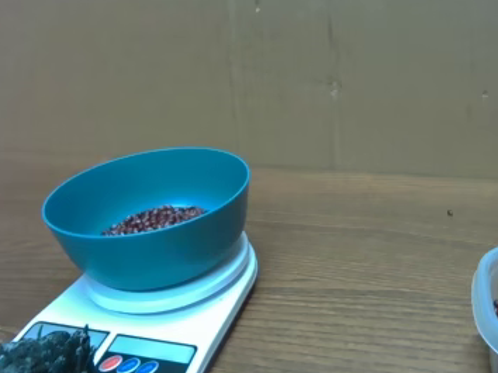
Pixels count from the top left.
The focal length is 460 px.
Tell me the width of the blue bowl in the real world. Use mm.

136

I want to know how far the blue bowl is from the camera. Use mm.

459

